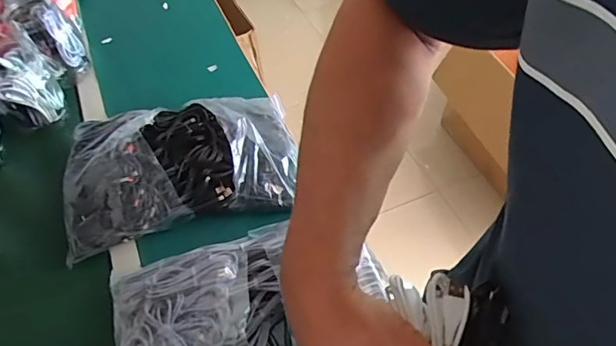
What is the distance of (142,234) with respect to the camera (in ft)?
2.272

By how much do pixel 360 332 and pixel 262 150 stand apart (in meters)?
0.474

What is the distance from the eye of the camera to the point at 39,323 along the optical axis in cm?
63.9

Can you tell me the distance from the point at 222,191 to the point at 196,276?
0.157m

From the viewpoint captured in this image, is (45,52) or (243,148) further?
(45,52)

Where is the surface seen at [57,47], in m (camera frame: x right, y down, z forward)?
(-0.453, -0.227, 0.851)

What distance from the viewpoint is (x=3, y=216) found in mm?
759

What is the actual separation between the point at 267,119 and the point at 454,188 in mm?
927

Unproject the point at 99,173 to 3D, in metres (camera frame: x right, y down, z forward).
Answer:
(-0.303, 0.001, 0.685)

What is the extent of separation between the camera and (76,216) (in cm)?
67.1

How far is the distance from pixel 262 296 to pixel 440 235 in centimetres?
101.7

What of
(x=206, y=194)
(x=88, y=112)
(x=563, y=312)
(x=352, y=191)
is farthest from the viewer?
(x=88, y=112)

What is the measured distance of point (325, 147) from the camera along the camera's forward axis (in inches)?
12.58

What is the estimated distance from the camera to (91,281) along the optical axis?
0.666m

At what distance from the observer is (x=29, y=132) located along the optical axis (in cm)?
83.8

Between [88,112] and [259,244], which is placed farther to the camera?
[88,112]

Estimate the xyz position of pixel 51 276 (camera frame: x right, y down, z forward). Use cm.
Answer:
(-35.8, 14.5, 66.0)

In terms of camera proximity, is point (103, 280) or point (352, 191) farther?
point (103, 280)

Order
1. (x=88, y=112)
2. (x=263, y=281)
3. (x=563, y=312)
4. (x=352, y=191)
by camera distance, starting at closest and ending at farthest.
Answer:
(x=563, y=312), (x=352, y=191), (x=263, y=281), (x=88, y=112)

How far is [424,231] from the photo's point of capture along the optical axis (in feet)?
4.932

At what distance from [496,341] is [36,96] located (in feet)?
2.578

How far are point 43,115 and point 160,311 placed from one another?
46.0 centimetres

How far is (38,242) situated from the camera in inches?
30.54
